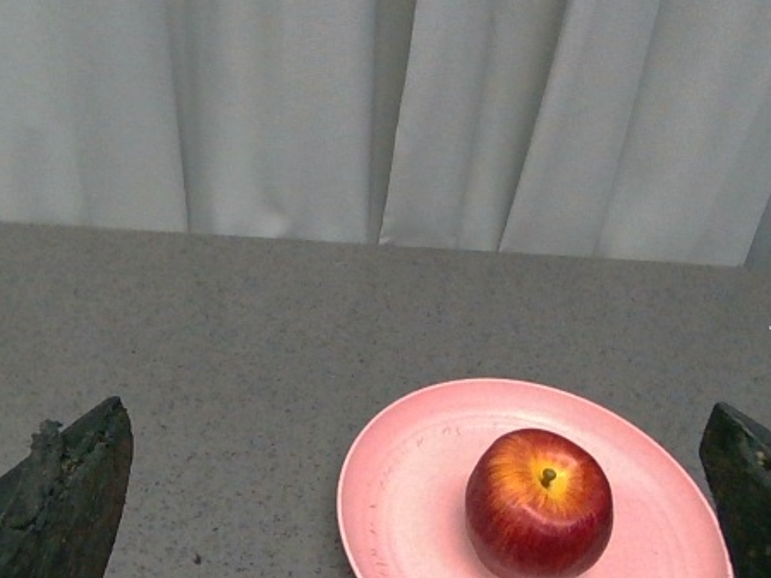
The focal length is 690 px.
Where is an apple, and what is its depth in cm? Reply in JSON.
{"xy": [538, 501], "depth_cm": 34.9}
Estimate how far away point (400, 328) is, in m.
0.59
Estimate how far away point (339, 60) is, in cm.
60.2
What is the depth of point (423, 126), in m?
0.63
